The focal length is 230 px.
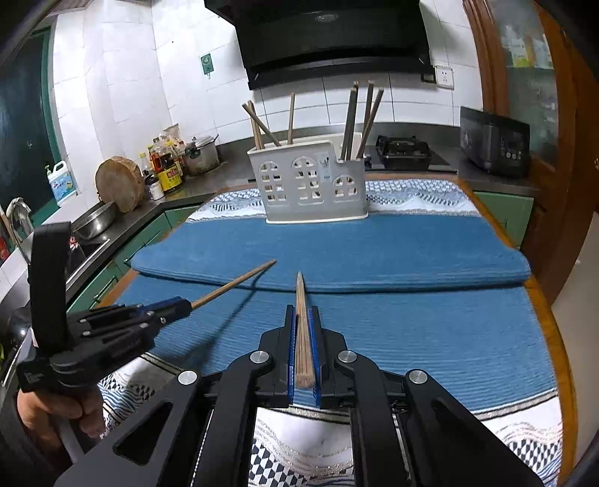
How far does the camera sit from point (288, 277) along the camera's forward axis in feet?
0.996

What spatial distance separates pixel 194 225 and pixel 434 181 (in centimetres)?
59.0

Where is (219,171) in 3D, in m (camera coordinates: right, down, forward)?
(-0.401, -0.421, 1.063)

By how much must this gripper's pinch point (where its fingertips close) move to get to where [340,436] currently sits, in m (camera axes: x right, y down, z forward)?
(0.033, 0.110, 0.013)

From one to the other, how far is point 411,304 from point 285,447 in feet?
0.645

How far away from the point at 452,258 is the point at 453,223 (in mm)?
106

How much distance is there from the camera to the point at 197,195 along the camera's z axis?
32.43 inches

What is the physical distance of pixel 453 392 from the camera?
143 millimetres

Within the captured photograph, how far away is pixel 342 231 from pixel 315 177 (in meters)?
0.099

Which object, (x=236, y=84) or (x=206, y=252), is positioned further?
(x=236, y=84)

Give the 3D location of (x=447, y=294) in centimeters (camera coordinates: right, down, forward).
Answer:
(17.8, 4.7, 23.2)

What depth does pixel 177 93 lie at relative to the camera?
1023 millimetres

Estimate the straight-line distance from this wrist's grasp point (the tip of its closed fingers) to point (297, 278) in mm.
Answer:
149

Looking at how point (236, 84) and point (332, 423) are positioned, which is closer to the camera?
point (332, 423)

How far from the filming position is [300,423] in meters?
0.158

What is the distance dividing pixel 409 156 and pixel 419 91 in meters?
0.455

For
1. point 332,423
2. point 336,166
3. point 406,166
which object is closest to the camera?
point 332,423

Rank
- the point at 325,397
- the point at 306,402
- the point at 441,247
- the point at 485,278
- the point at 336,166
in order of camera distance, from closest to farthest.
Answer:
the point at 325,397, the point at 306,402, the point at 485,278, the point at 441,247, the point at 336,166

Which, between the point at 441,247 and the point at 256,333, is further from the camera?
the point at 441,247

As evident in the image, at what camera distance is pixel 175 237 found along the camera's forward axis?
479 millimetres

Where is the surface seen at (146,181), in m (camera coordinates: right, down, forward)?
(-0.744, -0.358, 0.909)

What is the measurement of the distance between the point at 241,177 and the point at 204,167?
1.245ft

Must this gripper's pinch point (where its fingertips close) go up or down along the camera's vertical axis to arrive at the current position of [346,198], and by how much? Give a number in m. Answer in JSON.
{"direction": "up", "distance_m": 0.132}

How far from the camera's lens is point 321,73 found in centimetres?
81.7

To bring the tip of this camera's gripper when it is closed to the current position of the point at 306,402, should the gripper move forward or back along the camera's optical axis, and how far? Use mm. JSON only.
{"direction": "forward", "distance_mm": 45}

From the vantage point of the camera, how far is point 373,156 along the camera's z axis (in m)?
0.826

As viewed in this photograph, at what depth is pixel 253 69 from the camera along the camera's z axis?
2.811ft
